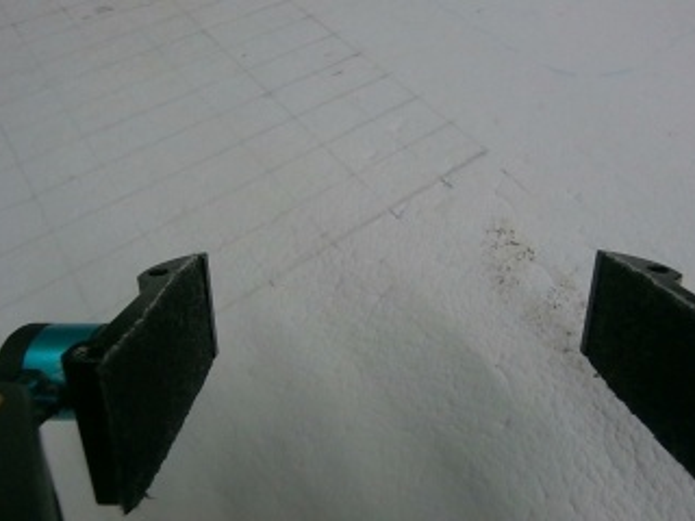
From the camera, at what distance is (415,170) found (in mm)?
171

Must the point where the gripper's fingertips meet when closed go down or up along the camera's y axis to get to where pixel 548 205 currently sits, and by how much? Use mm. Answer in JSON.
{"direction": "up", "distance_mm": 26}

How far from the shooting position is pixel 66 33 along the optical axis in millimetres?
221

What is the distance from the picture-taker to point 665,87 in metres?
0.200

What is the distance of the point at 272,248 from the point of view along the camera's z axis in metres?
0.151

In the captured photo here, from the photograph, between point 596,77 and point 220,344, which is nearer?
point 220,344

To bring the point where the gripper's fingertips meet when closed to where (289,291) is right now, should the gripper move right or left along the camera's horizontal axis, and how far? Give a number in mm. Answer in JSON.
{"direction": "left", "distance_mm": 26}

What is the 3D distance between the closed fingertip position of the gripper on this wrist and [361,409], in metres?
0.034

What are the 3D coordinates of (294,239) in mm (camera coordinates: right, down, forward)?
(-17, -7, 153)

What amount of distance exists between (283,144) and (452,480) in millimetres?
127

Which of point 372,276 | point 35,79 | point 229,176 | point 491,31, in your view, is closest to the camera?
point 372,276

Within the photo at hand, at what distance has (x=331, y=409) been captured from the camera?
0.403 feet

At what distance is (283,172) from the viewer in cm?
17.0

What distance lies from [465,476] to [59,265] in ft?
0.438

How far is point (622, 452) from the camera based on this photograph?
0.383 feet

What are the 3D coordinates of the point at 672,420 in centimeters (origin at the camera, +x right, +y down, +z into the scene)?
(5.2, 2.6, 7.5)

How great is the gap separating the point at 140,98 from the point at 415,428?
167 millimetres

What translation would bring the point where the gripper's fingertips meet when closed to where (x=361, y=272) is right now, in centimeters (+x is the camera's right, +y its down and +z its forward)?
(-0.5, -0.3, 3.4)

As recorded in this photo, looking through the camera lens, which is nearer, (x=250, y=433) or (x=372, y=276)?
(x=250, y=433)

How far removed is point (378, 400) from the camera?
124mm

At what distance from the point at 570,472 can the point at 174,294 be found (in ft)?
0.332

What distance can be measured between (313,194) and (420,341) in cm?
6.4

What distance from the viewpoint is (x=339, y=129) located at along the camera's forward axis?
0.184 metres

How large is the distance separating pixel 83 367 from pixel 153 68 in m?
0.181

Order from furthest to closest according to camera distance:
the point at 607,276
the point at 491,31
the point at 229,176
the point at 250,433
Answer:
the point at 491,31
the point at 229,176
the point at 250,433
the point at 607,276

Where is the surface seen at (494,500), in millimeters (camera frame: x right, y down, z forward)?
(35, 57, 111)

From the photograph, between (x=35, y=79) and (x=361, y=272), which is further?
(x=35, y=79)
